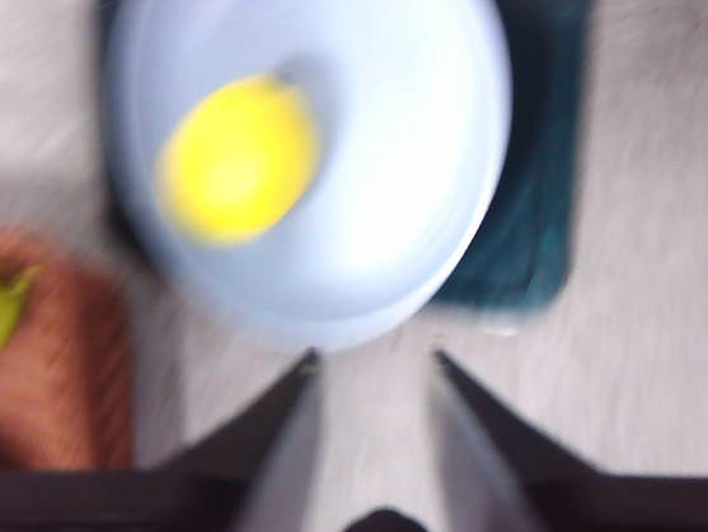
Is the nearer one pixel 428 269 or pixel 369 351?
pixel 428 269

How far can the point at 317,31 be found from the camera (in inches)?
9.77

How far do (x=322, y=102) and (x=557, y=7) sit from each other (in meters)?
0.104

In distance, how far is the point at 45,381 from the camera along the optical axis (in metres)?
0.388

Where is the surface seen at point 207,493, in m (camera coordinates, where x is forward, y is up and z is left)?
(0.062, -0.024, 0.015)

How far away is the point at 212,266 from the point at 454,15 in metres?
0.166

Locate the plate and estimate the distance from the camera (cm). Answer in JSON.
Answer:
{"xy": [417, 139], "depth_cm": 23.8}

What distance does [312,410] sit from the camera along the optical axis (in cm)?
10.7

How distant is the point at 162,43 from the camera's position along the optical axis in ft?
0.908

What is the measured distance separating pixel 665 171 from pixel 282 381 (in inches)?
6.71

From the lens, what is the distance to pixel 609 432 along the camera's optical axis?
23.6 centimetres

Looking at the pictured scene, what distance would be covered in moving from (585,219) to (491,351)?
0.071 metres

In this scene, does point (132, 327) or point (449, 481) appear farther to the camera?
point (132, 327)

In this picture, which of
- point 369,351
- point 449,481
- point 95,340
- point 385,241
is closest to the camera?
point 449,481

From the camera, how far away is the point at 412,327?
27.1 centimetres

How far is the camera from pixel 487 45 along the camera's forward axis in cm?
19.8

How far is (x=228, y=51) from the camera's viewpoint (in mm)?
271

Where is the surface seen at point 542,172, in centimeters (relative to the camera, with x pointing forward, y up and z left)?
(22.3, 3.7, -7.4)
